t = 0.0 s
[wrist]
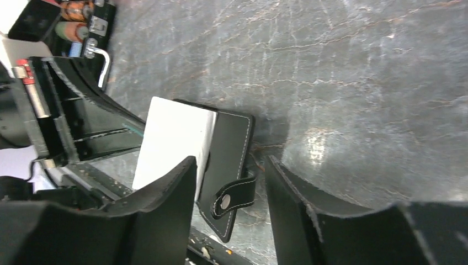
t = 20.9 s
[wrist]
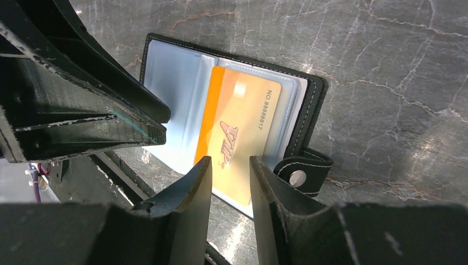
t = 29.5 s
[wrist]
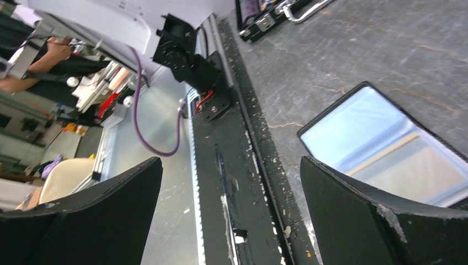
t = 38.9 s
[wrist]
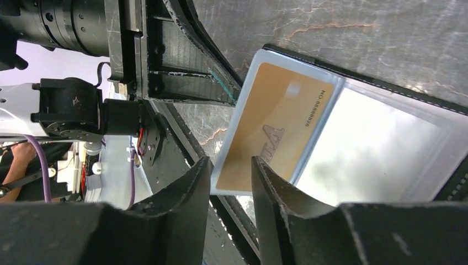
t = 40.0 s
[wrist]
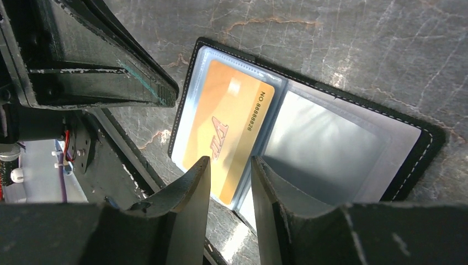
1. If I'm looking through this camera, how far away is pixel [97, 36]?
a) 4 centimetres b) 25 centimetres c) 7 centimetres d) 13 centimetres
d
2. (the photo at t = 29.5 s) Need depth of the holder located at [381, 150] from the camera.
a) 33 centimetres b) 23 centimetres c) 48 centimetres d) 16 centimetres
b
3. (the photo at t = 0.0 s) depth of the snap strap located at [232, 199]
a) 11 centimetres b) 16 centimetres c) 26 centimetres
b
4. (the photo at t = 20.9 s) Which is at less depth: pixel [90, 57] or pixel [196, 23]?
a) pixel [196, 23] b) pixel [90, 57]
b
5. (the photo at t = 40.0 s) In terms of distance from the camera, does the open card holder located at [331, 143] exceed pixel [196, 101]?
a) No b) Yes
a
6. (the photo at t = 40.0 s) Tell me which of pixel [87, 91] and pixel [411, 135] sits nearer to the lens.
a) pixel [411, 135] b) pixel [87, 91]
a
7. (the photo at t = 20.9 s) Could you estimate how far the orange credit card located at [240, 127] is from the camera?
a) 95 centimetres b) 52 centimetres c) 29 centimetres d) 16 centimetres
d
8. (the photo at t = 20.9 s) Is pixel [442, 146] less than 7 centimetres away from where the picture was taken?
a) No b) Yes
a
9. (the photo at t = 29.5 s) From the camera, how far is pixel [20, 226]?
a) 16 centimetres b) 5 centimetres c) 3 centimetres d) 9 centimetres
b
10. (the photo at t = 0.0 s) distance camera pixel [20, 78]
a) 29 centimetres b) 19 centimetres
b
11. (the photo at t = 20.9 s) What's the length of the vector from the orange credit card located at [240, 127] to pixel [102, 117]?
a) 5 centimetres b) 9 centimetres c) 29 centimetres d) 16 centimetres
b
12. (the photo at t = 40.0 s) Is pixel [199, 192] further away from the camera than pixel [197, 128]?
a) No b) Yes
a
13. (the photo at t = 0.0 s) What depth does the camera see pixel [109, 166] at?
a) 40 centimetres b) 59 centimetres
a
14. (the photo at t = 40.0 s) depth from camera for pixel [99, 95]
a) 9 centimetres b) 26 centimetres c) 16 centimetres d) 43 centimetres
c
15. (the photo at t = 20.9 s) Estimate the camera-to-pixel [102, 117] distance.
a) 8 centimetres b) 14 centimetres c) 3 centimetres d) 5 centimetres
b
